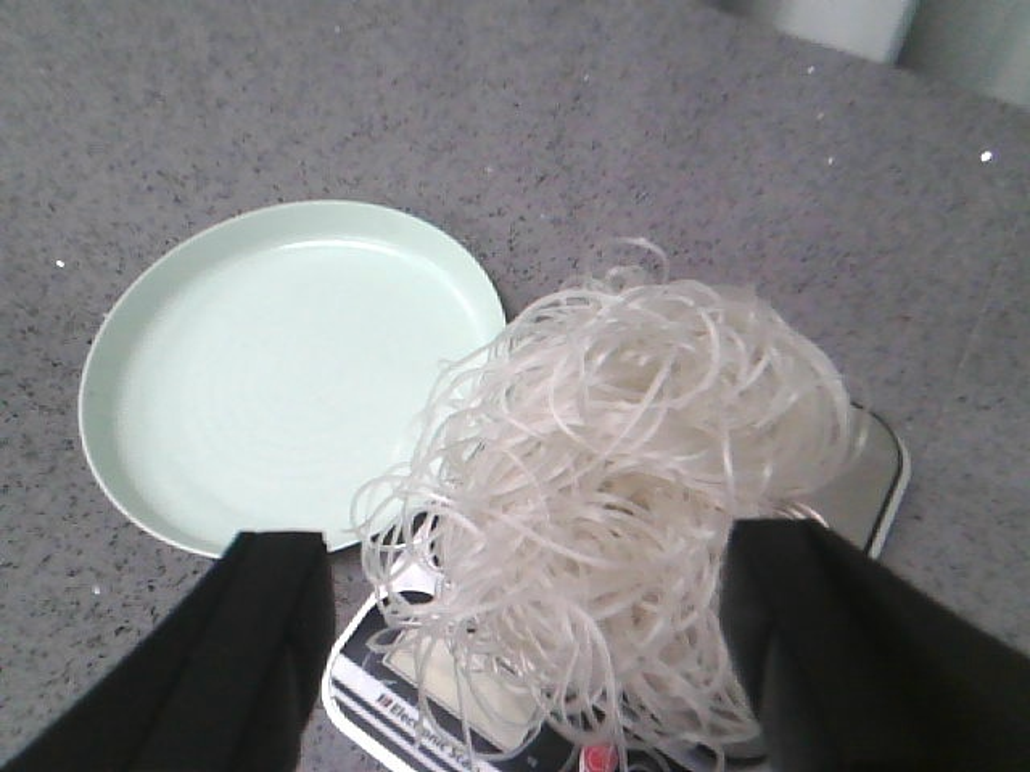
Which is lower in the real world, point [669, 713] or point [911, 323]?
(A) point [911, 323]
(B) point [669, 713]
A
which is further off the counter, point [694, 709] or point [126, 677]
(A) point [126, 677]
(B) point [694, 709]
A
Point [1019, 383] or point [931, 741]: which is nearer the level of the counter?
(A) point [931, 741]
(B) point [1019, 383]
B
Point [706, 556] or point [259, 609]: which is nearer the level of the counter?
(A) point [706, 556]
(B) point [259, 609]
A
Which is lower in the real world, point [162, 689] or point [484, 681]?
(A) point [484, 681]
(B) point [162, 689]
A
